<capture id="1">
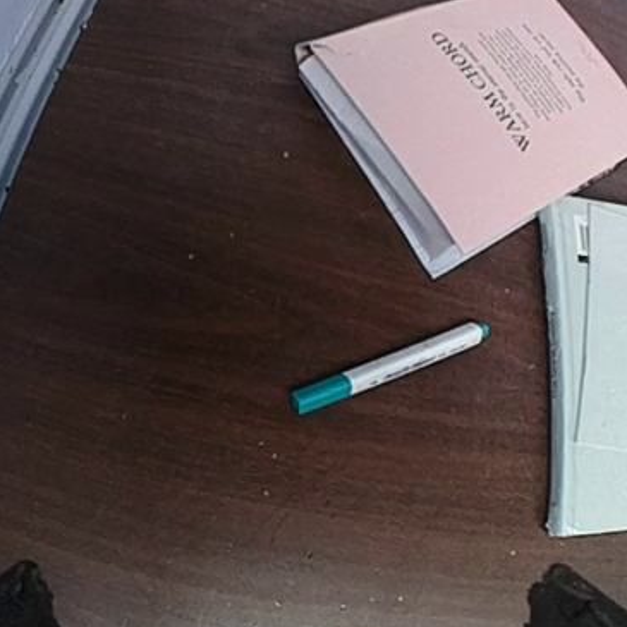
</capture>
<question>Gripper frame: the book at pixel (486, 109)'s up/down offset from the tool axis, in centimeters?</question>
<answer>up 6.3</answer>
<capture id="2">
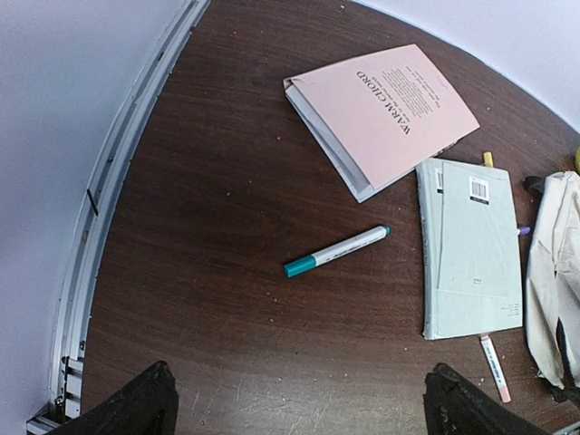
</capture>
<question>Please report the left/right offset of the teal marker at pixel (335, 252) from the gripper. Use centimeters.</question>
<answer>right 3.5</answer>
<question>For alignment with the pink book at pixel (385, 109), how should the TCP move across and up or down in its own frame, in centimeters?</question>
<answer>right 9.7, up 7.7</answer>
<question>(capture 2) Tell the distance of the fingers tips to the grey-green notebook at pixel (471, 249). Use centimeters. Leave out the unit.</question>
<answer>31.2</answer>
